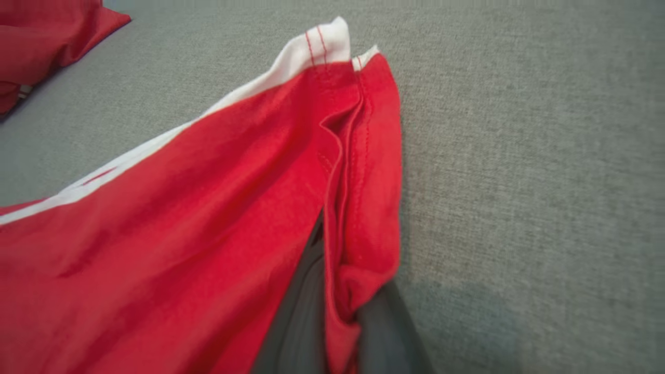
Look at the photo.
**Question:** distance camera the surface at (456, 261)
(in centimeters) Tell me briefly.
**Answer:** From the lens, the surface at (456, 261) is about 9.0 cm away.

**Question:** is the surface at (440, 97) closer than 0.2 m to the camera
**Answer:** yep

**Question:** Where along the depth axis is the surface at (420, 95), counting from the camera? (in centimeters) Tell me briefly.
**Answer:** The surface at (420, 95) lies at roughly 12.2 cm from the camera.

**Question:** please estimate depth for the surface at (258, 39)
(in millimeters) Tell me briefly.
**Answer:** The estimated depth of the surface at (258, 39) from the camera is 178 mm.

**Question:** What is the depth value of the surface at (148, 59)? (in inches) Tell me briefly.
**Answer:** The surface at (148, 59) has a depth from the camera of 8.3 in.

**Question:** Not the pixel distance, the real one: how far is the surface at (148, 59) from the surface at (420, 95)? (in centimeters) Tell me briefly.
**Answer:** The 3D distance between the surface at (148, 59) and the surface at (420, 95) comes to 22.5 cm.

